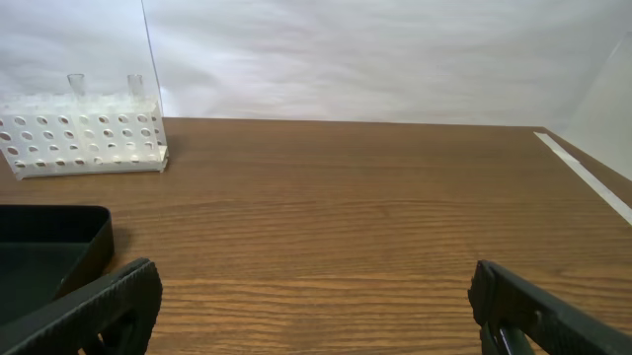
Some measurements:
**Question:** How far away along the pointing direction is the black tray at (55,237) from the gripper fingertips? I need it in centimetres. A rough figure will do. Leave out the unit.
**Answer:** 15

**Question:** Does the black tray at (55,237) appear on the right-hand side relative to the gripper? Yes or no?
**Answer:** No.

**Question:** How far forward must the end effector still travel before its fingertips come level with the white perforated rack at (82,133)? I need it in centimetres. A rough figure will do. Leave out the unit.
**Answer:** 28

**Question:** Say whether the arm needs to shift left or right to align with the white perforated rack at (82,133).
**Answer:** left

